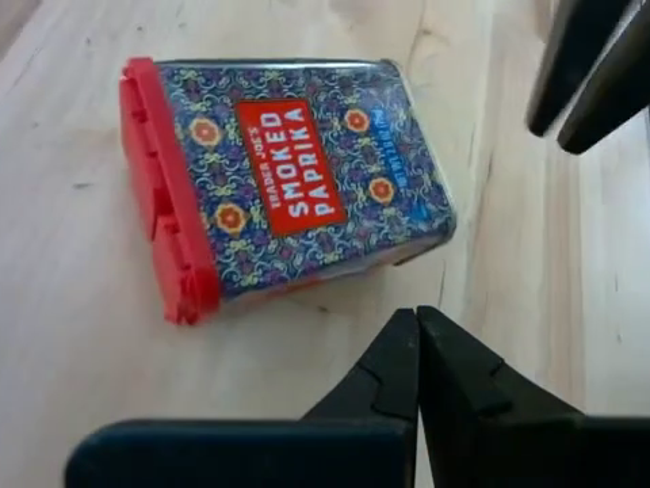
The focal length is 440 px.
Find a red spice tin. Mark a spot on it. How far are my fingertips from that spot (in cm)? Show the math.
Where the fingertips would meet: pixel (414, 324), depth ≈ 11.0 cm
Red spice tin: pixel (293, 194), depth ≈ 11.2 cm
Ahead = object depth - fingertip depth = 11.2 - 11.0 = 0.2 cm
Right of the fingertips ≈ -3.1 cm
Down from the fingertips ≈ -3.3 cm
Total distance = √(ahead² + right² + down²) = √(0.2² + (-3.1)² + (-3.3)²) = 4.5 cm
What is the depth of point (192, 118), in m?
0.104
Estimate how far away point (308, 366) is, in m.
0.146
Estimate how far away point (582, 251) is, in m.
0.230
